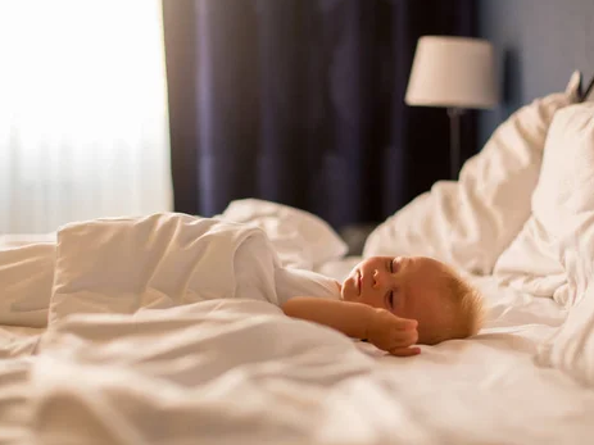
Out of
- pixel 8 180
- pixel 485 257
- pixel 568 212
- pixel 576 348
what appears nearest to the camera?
pixel 576 348

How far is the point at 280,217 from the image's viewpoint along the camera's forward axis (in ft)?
8.43

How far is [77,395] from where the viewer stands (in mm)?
753

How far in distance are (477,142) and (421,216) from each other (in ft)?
4.65

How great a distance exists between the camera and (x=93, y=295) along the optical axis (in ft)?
4.20

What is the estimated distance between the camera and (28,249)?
4.89 feet

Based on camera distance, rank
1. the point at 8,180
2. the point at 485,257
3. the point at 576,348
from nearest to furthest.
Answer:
the point at 576,348 < the point at 485,257 < the point at 8,180

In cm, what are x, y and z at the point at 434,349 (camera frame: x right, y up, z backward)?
(25, -23, -129)

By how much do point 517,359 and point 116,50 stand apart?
2915 millimetres

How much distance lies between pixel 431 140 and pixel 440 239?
147 centimetres

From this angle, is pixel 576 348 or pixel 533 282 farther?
pixel 533 282

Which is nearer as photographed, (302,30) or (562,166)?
(562,166)

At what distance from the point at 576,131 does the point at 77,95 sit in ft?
8.18

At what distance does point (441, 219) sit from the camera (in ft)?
7.61

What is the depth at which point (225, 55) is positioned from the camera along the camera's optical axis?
138 inches

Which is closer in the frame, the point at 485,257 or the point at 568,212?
the point at 568,212

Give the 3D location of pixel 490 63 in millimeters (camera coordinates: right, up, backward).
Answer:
(822, 675, -3067)

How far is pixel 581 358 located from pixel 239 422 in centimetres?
51

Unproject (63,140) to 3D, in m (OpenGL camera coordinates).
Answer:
(-1.13, 0.40, -3.53)

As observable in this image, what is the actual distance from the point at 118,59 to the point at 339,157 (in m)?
1.17

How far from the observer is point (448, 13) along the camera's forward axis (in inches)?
142

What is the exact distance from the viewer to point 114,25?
3522 mm

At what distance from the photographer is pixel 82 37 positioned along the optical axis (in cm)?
351
